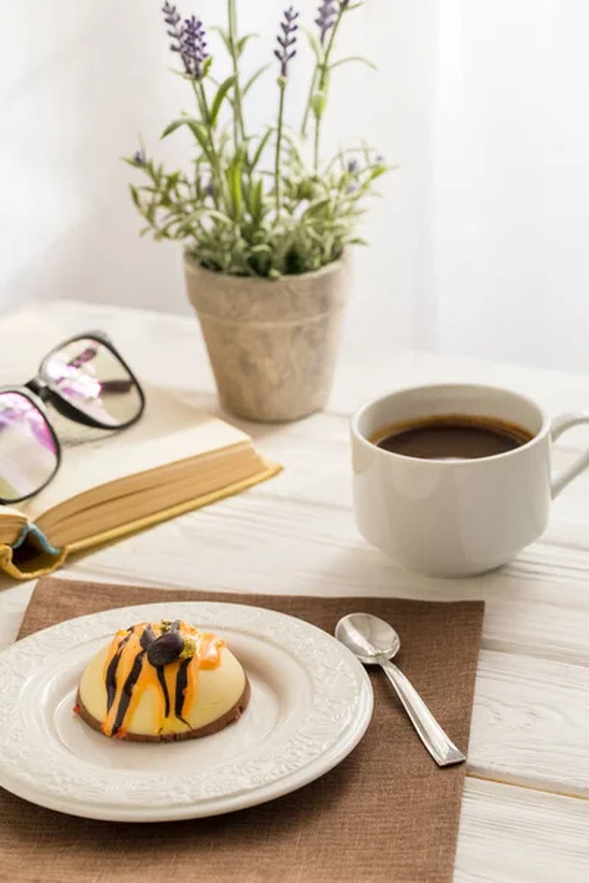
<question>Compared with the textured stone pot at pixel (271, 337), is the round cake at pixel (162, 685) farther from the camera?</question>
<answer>No</answer>
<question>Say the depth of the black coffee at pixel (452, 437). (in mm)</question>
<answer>866 mm</answer>
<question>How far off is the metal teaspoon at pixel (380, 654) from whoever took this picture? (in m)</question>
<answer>0.779 m</answer>
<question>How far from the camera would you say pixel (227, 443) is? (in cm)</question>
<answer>94.1 cm</answer>
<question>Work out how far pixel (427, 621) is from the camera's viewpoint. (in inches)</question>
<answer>31.7 in</answer>
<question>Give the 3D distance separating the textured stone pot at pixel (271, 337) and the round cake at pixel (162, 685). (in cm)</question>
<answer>30.5 cm</answer>
